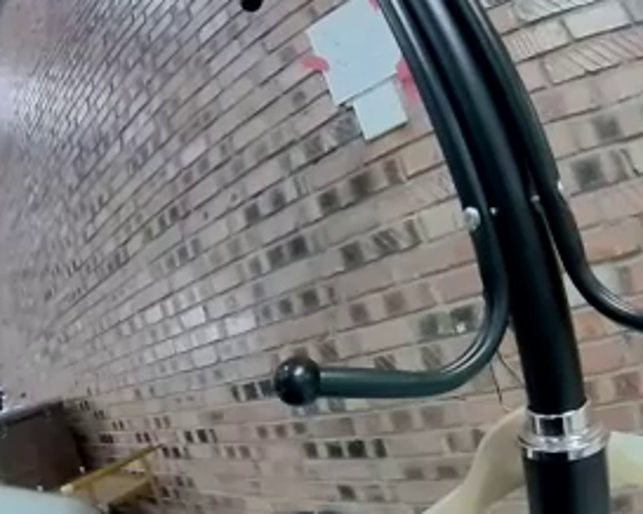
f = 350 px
- Which has the larger distance to the camera, the spot at 481,128 or the spot at 210,137? Answer in a sentence.
- Of the pair the spot at 481,128 and the spot at 210,137, the one farther out is the spot at 210,137.
- Does the spot at 173,48 appear closer to the camera than the spot at 293,281 in this picture?
- No.
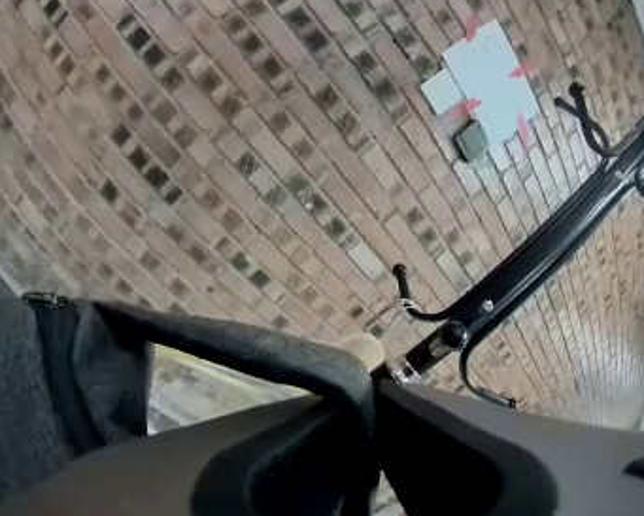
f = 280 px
- Which has the larger distance to the camera, the spot at 289,118 or the spot at 590,310? Answer in a sentence.
- Of the pair the spot at 289,118 and the spot at 590,310, the one farther out is the spot at 590,310.
- Does the spot at 550,231 appear closer to the camera than the spot at 510,382 in this picture?
- Yes.
